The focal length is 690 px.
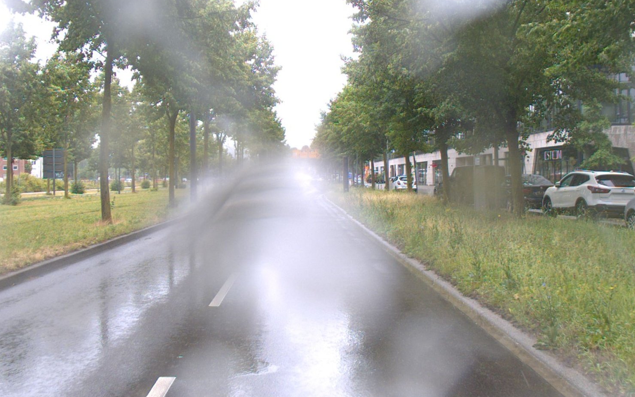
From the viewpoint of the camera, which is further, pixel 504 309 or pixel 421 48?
pixel 421 48

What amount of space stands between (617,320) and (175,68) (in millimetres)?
16571

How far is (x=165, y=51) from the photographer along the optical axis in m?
20.6

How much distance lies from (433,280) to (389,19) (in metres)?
10.4

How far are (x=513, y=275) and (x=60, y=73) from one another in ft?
122

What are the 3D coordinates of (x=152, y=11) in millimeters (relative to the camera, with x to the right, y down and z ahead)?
(-4487, -4828, 18575)

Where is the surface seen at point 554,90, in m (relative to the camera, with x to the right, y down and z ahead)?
(6.16, -2.67, 17.98)

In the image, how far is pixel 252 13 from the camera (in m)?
18.9

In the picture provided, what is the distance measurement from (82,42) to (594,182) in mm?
14866

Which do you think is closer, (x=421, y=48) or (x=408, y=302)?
(x=408, y=302)

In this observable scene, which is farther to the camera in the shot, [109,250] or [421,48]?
[421,48]

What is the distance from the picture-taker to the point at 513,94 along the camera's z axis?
60.9 ft

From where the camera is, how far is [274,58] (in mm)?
39876

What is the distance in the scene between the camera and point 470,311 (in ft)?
26.1

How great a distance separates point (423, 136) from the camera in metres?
33.3

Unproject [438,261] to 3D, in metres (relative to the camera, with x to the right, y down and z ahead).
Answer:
(1.96, 0.97, 11.26)

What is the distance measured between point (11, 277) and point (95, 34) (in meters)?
10.0

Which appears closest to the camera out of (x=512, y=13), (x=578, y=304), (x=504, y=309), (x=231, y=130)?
(x=578, y=304)

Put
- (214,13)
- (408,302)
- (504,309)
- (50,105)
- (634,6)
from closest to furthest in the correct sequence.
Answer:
1. (504,309)
2. (408,302)
3. (634,6)
4. (214,13)
5. (50,105)

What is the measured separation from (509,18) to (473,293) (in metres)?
11.6

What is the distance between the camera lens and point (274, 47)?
39.7 meters

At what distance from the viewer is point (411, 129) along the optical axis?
3187cm

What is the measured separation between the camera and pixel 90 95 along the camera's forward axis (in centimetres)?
4993
